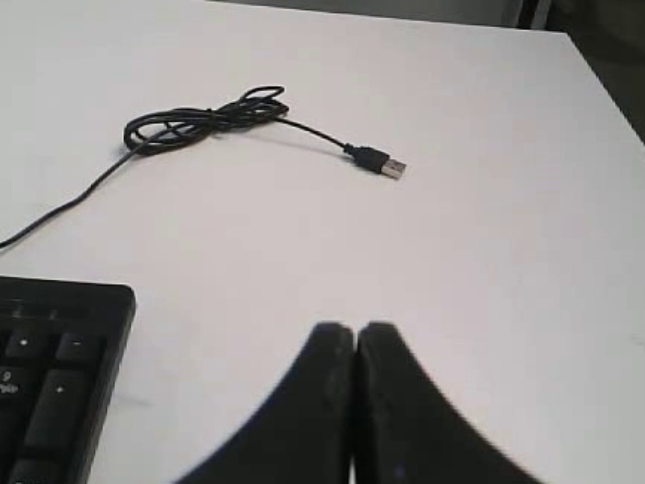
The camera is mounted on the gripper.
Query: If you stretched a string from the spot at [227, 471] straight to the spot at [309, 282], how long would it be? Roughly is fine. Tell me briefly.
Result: It comes to 31 centimetres.
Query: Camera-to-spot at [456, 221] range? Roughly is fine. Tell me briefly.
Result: It's roughly 43 centimetres from the lens.
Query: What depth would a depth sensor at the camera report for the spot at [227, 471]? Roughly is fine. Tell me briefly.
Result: 7 centimetres from the camera.
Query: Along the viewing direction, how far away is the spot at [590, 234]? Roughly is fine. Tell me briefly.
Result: It's about 44 centimetres away.
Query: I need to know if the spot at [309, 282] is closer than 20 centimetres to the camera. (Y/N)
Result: N
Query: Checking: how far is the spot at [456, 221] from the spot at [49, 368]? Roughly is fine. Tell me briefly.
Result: Best guess: 24 centimetres.
